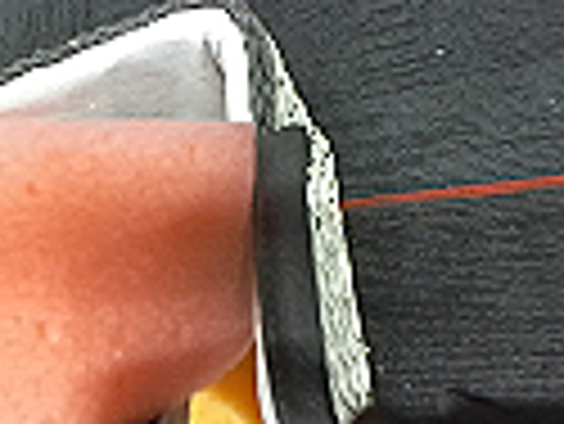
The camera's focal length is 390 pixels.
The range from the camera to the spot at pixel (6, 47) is 18.7 in.
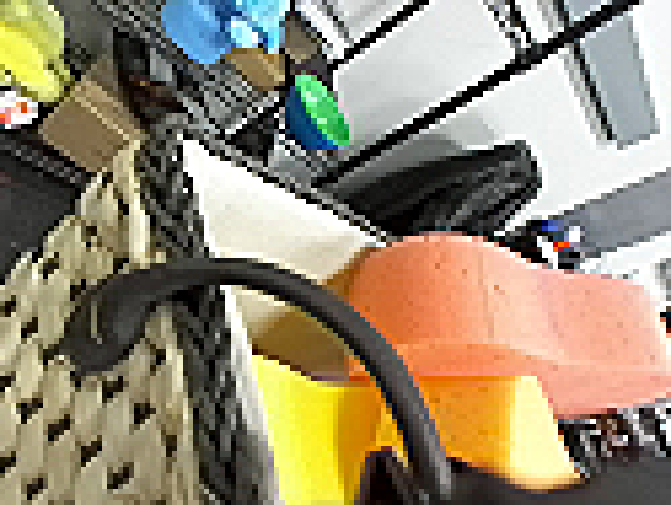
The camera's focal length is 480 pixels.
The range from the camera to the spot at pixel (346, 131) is 38.5 in.
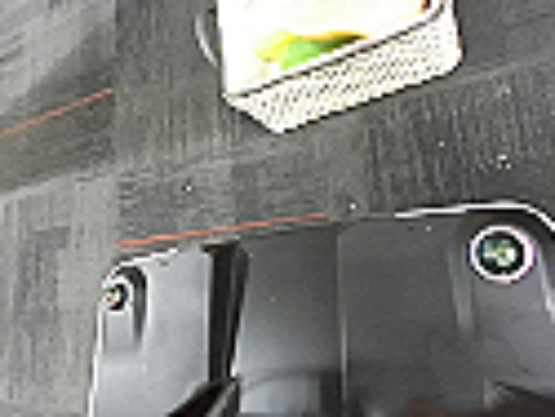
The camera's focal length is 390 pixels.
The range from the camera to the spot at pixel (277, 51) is 30.7 in.
